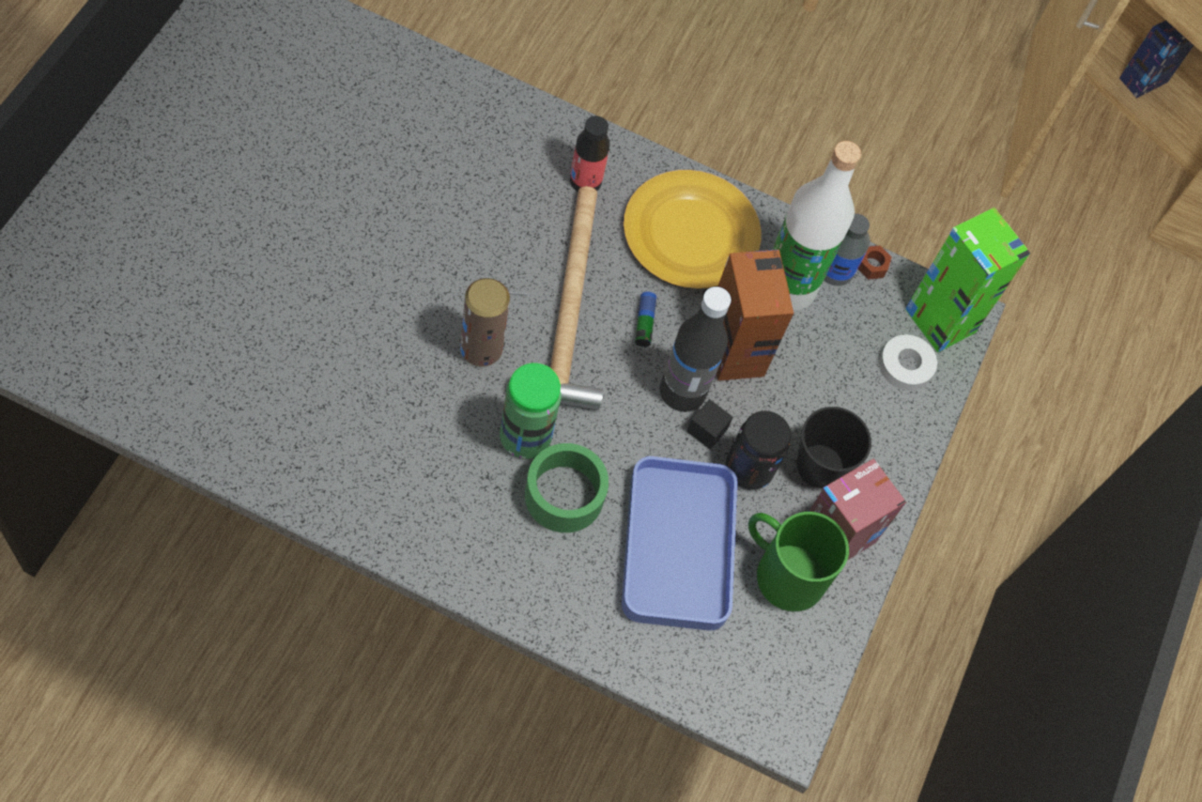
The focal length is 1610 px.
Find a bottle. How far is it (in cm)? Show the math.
Pixel: (817, 226)
Opposite edges: (788, 210), (843, 236)
Apparent size = sqrt((843 - 788)^2 + (236 - 210)^2) = 61 px
Actual size: about 7.3 cm
Distance = focal length * actual size / apparent size = 1610 * 7.3 / 61 = 192.7 cm
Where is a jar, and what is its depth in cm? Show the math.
Pixel: (530, 410)
Opposite edges: (503, 406), (556, 415)
Apparent size = sqrt((556 - 503)^2 + (415 - 406)^2) = 54 px
Actual size: about 6.1 cm
Distance = focal length * actual size / apparent size = 1610 * 6.1 / 54 = 181.9 cm
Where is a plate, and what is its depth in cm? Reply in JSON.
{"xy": [689, 226], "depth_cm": 212.2}
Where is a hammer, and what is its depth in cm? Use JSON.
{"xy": [573, 305], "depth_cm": 202.4}
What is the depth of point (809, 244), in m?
1.95
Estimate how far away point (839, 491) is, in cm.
183.6
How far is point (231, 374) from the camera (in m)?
1.95
